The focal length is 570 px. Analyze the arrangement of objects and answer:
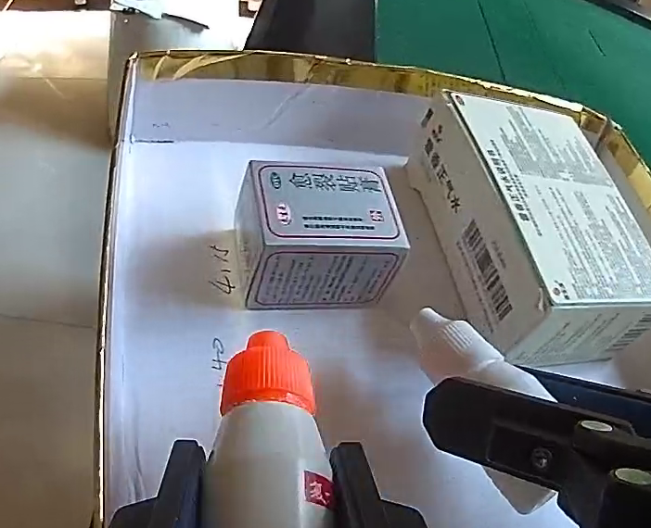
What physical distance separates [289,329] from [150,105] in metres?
0.095

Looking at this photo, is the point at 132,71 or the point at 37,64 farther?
the point at 37,64

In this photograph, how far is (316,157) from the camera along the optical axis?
22.3 centimetres

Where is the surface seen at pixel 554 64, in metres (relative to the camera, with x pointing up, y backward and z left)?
(0.146, -0.373, -0.166)

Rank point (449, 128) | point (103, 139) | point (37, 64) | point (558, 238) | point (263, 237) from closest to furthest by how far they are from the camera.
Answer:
point (263, 237)
point (558, 238)
point (449, 128)
point (103, 139)
point (37, 64)

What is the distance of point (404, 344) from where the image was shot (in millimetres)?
186

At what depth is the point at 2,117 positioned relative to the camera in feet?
4.269

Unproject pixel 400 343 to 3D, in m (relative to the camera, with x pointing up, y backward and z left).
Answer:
(-0.026, -0.186, -0.025)

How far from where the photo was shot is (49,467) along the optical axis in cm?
82.3

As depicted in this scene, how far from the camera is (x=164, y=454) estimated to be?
0.141 m

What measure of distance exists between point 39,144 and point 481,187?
133.3 centimetres

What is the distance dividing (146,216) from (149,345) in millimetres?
50

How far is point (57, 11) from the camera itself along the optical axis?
164.2 cm

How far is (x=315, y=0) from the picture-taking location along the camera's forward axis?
1.130 feet

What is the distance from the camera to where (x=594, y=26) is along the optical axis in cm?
45.2

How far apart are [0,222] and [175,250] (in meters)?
1.124

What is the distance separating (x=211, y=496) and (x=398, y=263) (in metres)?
0.097

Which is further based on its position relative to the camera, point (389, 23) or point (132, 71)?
point (389, 23)

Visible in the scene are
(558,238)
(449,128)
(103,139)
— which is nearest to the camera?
(558,238)

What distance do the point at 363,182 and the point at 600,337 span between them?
9.7 cm

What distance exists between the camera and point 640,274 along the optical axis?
0.585 feet

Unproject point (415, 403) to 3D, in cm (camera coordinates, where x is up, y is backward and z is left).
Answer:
(-4.3, -17.4, -2.9)
